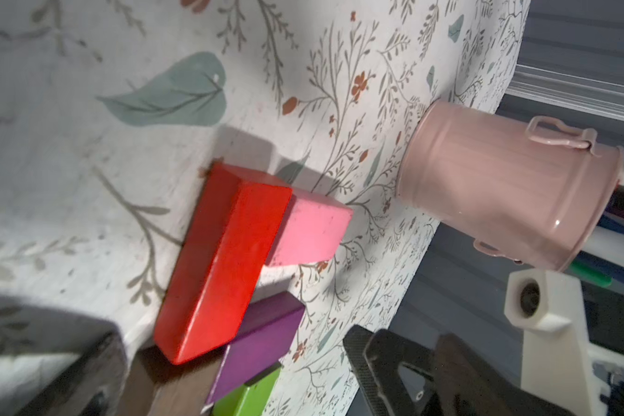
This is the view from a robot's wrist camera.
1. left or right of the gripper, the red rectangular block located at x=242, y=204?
left
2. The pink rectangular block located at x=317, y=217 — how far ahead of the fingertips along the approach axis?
approx. 1.8 inches
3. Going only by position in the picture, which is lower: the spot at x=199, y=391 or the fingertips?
the spot at x=199, y=391
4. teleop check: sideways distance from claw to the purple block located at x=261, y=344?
left 0.4 inches
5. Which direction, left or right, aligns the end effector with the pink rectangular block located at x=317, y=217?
right
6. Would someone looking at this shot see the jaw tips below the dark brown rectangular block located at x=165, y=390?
no
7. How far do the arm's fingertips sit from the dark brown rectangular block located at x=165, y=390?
approx. 1.5 inches
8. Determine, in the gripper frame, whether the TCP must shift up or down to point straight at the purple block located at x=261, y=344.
down
